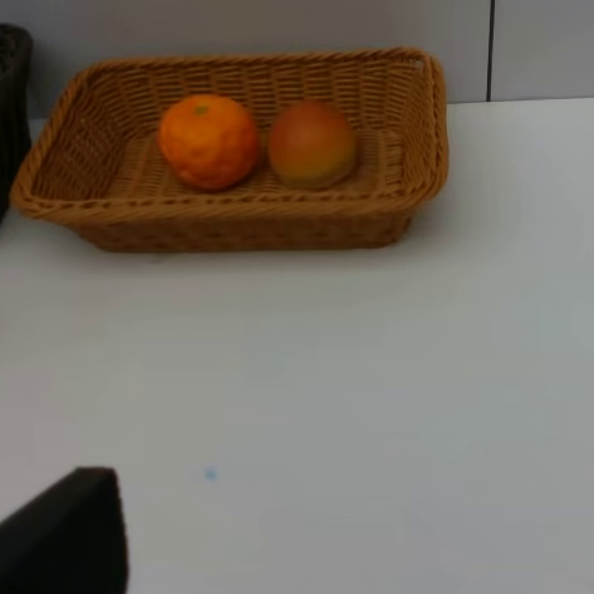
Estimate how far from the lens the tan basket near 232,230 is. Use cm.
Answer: 53 centimetres
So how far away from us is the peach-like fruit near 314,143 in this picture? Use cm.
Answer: 56 centimetres
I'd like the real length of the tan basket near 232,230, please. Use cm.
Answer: 30 centimetres
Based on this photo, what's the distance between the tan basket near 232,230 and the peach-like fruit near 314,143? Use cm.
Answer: 9 centimetres
